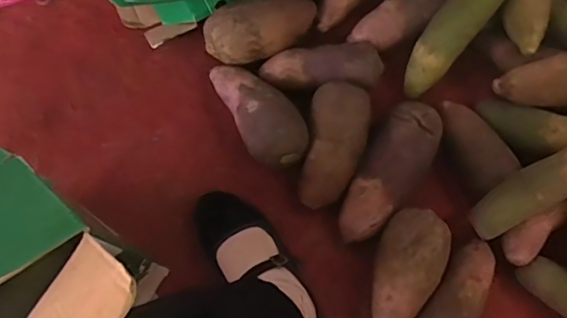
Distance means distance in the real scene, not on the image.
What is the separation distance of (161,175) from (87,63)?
20.4cm

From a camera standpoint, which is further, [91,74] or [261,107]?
[91,74]

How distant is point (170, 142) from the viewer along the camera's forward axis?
2.406 ft

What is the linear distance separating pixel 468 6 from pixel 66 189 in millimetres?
604

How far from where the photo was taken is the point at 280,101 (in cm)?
67.1

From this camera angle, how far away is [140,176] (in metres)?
0.717

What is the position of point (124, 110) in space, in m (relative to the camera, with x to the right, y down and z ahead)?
(-0.230, -0.070, 0.742)

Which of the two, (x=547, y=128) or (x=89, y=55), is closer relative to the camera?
(x=547, y=128)

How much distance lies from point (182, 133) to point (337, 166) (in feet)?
0.757

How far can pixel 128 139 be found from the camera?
2.397ft

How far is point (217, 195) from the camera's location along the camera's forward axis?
68.0 cm

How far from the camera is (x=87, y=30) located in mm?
771

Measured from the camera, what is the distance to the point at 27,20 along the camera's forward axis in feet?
2.540

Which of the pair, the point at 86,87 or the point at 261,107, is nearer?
the point at 261,107

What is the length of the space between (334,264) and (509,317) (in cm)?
23.7

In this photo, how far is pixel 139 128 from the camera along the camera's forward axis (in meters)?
0.737

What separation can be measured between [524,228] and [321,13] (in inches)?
15.97

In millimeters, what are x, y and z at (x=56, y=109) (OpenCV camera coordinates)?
(-326, -71, 738)

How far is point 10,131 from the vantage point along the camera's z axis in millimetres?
732

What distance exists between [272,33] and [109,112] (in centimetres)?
25.9

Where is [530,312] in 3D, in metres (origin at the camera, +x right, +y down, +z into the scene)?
(0.319, 0.198, 0.663)
